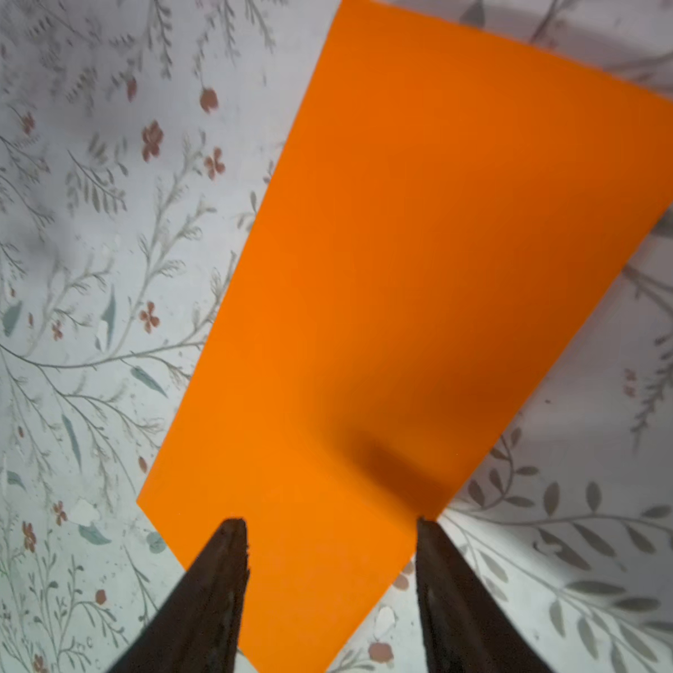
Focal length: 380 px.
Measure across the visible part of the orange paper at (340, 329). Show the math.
Actual size ≈ 21.3 cm
Edge pixels: (177, 556), (543, 51)
Size in the image = √((543 - 177)² + (556 - 51)²) = 624 px
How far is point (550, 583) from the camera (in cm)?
10.3
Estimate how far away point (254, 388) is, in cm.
14.0
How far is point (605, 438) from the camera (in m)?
0.097
